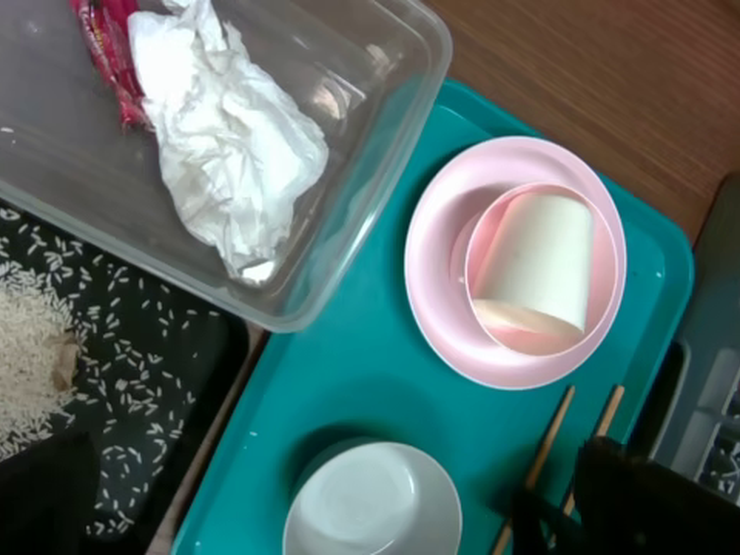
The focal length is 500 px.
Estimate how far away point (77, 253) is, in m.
0.311
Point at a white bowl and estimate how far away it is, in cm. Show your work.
Position in the image: (376, 506)
Edges: (296, 498), (458, 498)
Span in pixels = 458 - 296 = 162 px
True span ≈ 11.3 cm
Depth = focal length · true span / span in pixels = 500 · 11.3 / 162 = 34.9 cm
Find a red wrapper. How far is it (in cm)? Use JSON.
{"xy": [102, 23], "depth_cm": 27.4}
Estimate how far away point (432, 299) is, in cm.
36.0
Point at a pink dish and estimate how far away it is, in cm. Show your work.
Position in the image: (507, 162)
Edges: (514, 137), (514, 389)
Span in pixels = 389 - 137 = 252 px
True span ≈ 18.8 cm
Depth = focal length · true span / span in pixels = 500 · 18.8 / 252 = 37.3 cm
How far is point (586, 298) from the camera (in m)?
0.324
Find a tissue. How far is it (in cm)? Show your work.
Position in the image: (242, 147)
Edges: (129, 31), (290, 222)
Span in pixels = √((290 - 129)² + (222 - 31)²) = 250 px
True span ≈ 13.9 cm
Depth = focal length · true span / span in pixels = 500 · 13.9 / 250 = 27.8 cm
